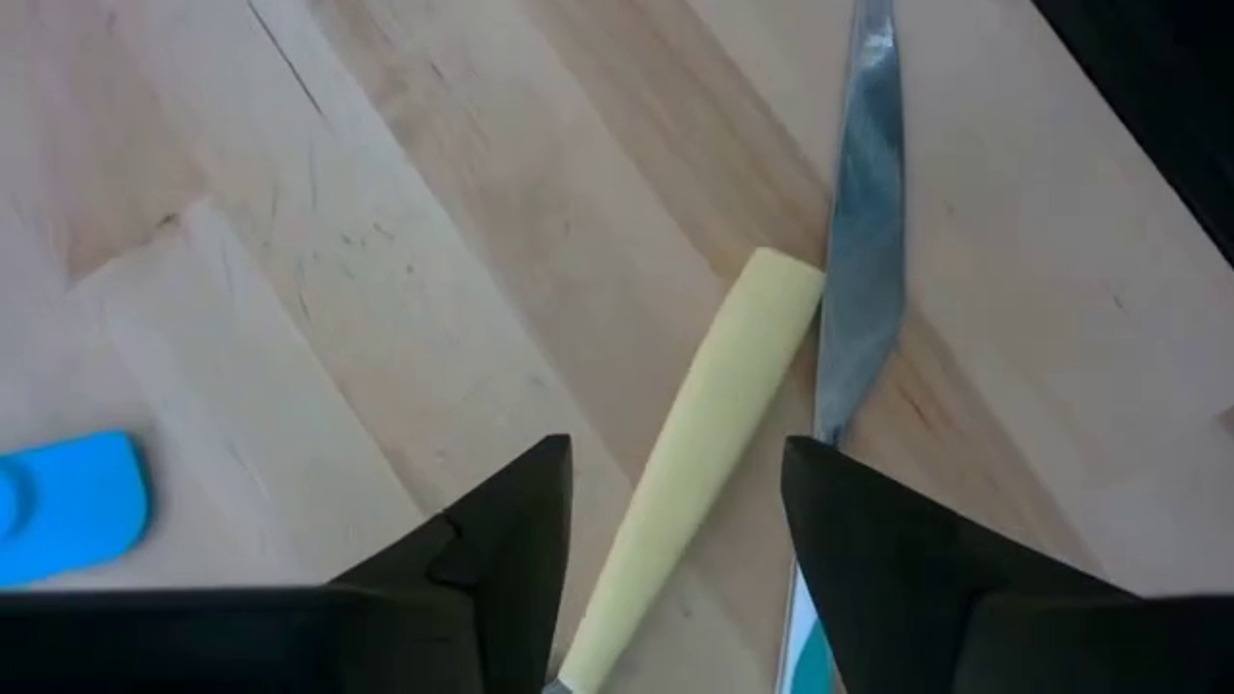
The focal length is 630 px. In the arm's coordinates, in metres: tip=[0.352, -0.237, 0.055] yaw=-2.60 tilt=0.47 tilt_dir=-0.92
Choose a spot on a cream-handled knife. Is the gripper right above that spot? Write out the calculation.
Cream-handled knife: pixel (698, 453)
Where the gripper would land: (675, 453)
Offset right in the image ≈ 0.004 m
Offset up in the image ≈ 0.000 m
Image right, in the arm's axes = (cos(yaw), sin(yaw)) = (cos(-2.60), sin(-2.60)) = (-0.857, -0.516)
Image up, in the arm's axes = (-sin(yaw), cos(yaw)) = (0.516, -0.857)
Move = offset right × image right + offset up × image up = 0.004 × (-0.857, -0.516) + 0.000 × (0.516, -0.857) = (-0.003, -0.002) m
Target = tip + move = (0.352, -0.237) + (-0.003, -0.002) = (0.349, -0.239) m
Length of the move = √((-0.003)² + (-0.002)²) = 0.004 m
Lined up (within 0.02 m)? 0.004 < 0.02, so yes
